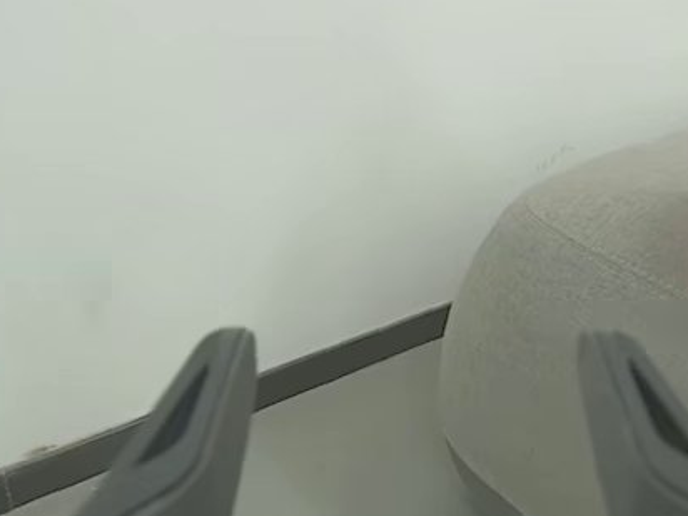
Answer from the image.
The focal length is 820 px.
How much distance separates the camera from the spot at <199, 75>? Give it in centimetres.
73.4 cm
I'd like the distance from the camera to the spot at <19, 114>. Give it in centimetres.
66.4 cm
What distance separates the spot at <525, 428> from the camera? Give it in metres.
0.618 m
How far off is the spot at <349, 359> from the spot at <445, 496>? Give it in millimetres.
229 mm
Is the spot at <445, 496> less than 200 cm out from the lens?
yes
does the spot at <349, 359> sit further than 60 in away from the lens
no
